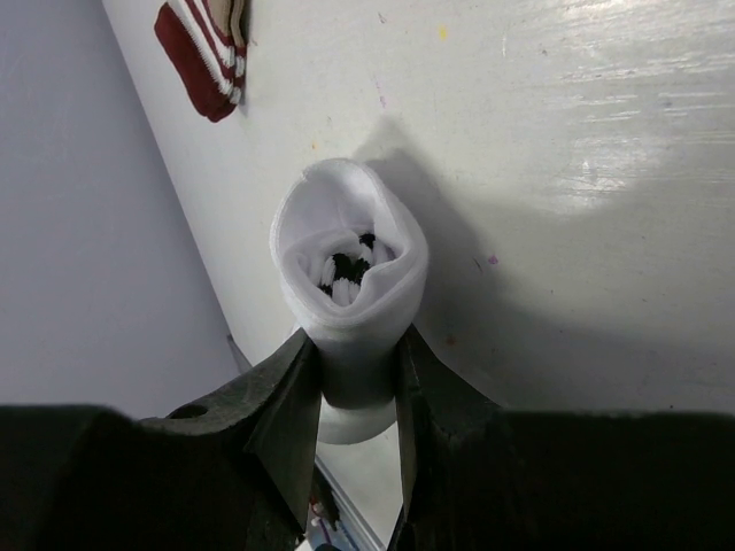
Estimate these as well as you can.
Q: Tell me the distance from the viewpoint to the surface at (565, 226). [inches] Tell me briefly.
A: The surface at (565, 226) is at a depth of 3.5 in.
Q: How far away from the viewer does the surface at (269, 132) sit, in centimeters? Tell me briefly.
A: From the viewpoint of this photo, the surface at (269, 132) is 21.6 cm away.
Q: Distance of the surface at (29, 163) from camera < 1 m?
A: Yes.
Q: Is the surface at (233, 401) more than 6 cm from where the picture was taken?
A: Yes.
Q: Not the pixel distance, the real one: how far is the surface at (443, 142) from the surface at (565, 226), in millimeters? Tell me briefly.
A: The surface at (443, 142) and the surface at (565, 226) sit about 38 mm from each other.
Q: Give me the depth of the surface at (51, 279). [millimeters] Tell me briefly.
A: Seen from the camera, the surface at (51, 279) lies at a depth of 622 mm.
